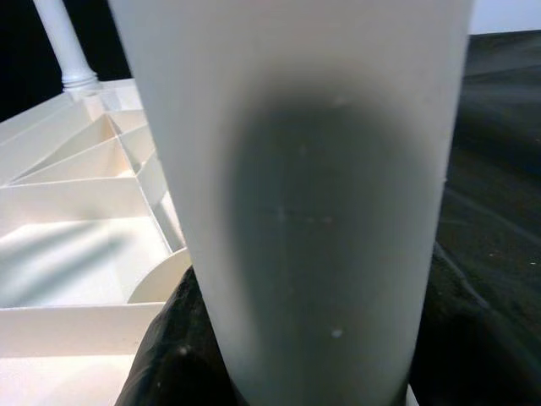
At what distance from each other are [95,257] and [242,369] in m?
0.171

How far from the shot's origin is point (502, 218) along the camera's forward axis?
204 mm

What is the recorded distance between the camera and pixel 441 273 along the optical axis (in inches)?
2.50

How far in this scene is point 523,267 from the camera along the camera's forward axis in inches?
6.65

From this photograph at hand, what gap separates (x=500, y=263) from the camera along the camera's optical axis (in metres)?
0.172

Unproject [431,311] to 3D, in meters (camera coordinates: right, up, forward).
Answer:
(0.028, -0.020, 0.059)

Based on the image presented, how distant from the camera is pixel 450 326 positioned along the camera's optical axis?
57mm

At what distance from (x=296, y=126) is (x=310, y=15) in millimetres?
13

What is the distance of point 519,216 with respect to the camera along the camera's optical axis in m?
0.205

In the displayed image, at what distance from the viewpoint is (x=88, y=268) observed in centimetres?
19.2

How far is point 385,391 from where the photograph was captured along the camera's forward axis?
0.194 ft

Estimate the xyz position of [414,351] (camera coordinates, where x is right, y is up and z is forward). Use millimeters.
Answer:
(26, -28, 62)

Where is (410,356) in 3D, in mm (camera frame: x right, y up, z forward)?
(25, -28, 61)

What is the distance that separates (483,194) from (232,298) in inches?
9.11

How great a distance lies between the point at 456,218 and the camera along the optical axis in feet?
0.675

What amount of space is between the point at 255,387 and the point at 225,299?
0.018 metres
